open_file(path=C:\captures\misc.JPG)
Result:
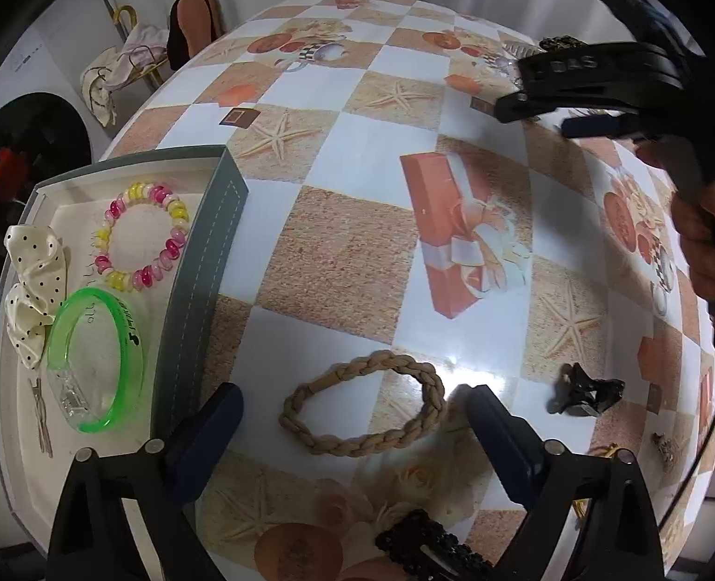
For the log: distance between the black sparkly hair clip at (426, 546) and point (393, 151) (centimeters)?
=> 20.3cm
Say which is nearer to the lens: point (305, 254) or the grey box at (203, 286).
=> the grey box at (203, 286)
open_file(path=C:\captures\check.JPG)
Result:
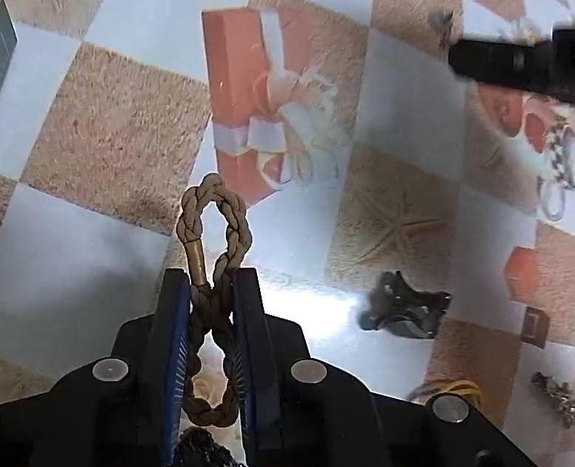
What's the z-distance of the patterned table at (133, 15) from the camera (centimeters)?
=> 17.7cm
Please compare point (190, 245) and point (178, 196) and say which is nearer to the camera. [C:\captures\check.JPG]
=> point (190, 245)
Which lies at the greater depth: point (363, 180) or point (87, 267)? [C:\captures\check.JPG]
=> point (363, 180)
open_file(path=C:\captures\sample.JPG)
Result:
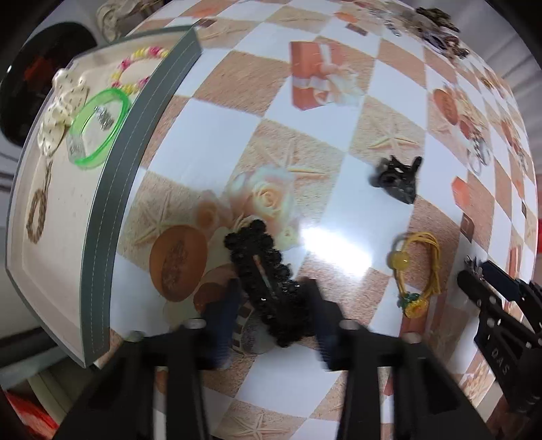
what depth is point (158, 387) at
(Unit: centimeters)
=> 11.9cm
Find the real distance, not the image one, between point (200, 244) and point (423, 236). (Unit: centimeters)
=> 16.0cm
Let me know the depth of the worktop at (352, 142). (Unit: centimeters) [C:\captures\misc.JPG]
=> 15.2cm
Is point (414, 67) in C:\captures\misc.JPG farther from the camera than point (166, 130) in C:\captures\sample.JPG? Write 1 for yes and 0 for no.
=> 1
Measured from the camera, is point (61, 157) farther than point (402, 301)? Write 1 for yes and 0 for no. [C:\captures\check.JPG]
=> 0
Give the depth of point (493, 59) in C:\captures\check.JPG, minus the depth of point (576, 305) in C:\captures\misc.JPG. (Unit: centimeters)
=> 4.0cm
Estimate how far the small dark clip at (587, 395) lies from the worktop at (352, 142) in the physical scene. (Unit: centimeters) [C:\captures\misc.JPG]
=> 18.4cm
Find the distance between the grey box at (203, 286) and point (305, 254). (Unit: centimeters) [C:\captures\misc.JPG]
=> 4.9cm
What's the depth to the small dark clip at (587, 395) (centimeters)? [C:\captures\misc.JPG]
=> 9.7cm
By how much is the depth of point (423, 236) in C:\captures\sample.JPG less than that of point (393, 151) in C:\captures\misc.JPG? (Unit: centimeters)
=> 2.2cm
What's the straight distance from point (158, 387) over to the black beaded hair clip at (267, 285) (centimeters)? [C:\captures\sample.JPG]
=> 13.8cm
